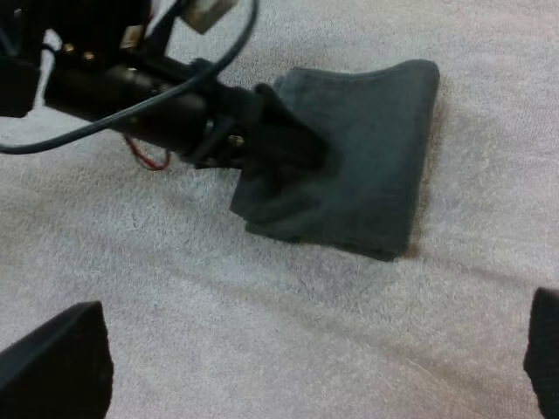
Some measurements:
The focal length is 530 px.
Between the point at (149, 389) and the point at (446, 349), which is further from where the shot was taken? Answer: the point at (149, 389)
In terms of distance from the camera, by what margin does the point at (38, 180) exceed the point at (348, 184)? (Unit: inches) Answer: around 5.7 inches
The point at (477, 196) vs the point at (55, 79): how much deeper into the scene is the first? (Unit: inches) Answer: around 2.7 inches
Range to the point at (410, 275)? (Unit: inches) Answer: around 15.2 inches
